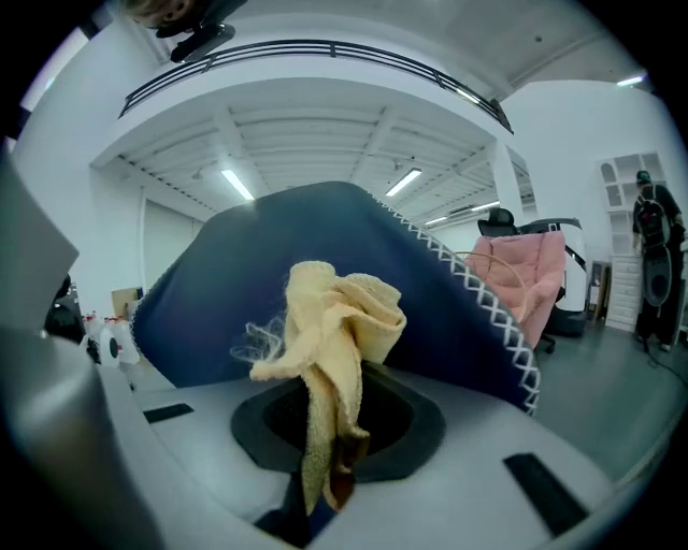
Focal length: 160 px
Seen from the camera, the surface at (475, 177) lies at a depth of 9.3 ft.
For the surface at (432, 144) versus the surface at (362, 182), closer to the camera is the surface at (432, 144).
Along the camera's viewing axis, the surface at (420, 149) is 7.4 ft out.
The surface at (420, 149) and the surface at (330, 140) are 5.2 ft apart.
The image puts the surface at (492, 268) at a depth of 2.9 ft.
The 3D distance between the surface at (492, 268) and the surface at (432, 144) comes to 8.3 ft.
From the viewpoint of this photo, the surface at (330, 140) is 6.7 ft away.
